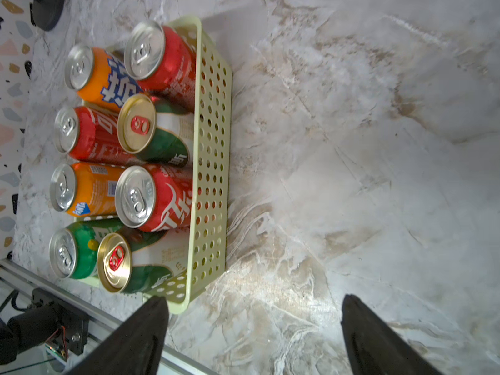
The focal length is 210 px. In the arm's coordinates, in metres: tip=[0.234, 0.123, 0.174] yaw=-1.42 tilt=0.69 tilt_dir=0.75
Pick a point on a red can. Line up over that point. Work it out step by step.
Red can: pixel (160, 59)
Spot straight below the gripper: (316, 247)
Gap right in the image ≈ -0.118 m
Gap up in the image ≈ 0.169 m
Image right, in the arm's axes = (cos(yaw), sin(yaw)) = (cos(-1.42), sin(-1.42)) = (0.150, -0.989)
Image up, in the arm's axes = (-sin(yaw), cos(yaw)) = (0.989, 0.150)
Move = gap right × image right + gap up × image up = -0.118 × (0.150, -0.989) + 0.169 × (0.989, 0.150) = (0.149, 0.142) m
Target = tip + move = (0.234, 0.123) + (0.149, 0.142) = (0.383, 0.265) m
Distance to move = √(0.149² + 0.142²) = 0.206 m
Lined up already (within 0.02 m)? 0.206 ≥ 0.02, so no
